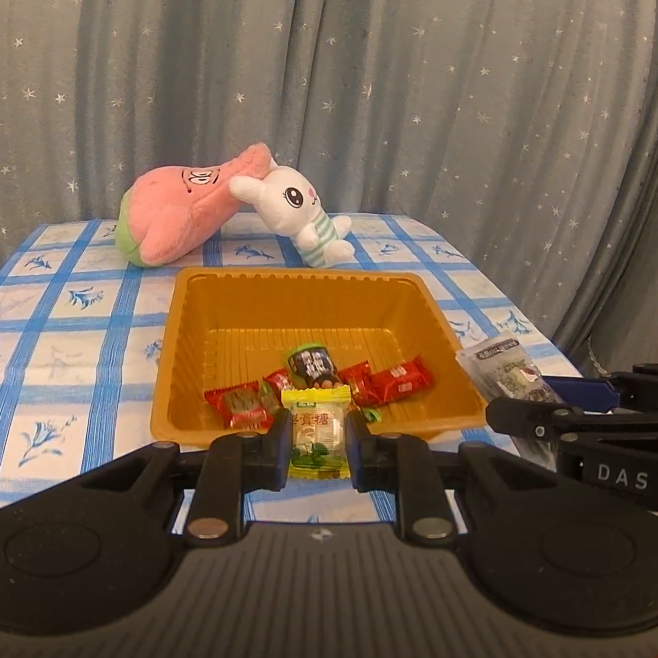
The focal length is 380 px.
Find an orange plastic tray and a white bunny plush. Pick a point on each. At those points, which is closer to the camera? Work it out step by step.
Orange plastic tray: pixel (235, 325), depth ≈ 41.3 cm
White bunny plush: pixel (286, 202), depth ≈ 46.5 cm
Depths: 41.3 < 46.5
Closer: orange plastic tray
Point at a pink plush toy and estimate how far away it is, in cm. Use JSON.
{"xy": [172, 209], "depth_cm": 44.2}
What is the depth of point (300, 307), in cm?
41.9
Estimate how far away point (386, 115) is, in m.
0.703
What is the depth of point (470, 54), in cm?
62.7
